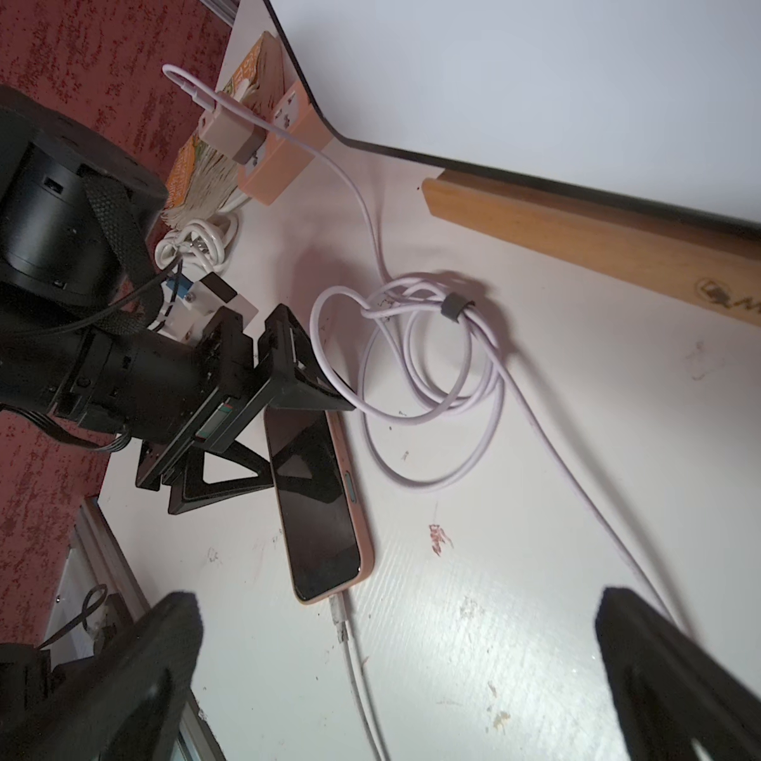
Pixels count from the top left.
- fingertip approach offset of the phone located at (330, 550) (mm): 143
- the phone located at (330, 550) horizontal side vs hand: left
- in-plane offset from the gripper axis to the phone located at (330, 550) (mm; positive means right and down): (-43, 138)
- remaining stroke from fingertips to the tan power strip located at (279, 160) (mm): 376
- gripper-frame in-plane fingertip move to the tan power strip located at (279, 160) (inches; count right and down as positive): (-4, -3)
